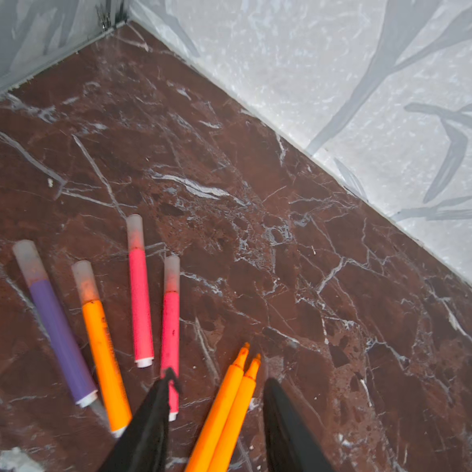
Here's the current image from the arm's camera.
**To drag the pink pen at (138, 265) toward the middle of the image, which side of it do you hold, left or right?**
right

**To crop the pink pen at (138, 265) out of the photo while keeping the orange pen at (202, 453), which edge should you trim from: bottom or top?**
top

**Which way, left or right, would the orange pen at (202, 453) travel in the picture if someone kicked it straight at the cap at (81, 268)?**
left

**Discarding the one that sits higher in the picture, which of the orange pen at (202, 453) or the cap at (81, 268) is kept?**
the orange pen

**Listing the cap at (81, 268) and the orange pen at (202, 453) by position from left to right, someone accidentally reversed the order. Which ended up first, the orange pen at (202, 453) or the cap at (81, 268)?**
the orange pen

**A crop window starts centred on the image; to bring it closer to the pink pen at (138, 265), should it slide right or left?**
left

